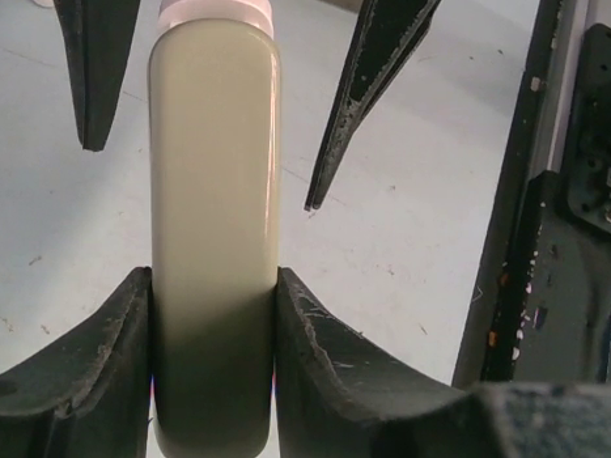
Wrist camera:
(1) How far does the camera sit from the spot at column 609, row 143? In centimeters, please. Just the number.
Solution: 45
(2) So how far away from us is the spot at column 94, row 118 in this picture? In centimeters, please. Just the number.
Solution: 17
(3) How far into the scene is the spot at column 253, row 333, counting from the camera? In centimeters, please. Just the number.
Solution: 12
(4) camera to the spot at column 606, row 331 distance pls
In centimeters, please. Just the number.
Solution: 40
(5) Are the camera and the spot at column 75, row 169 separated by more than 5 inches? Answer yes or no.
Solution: yes
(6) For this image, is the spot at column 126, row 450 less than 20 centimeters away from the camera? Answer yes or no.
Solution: yes
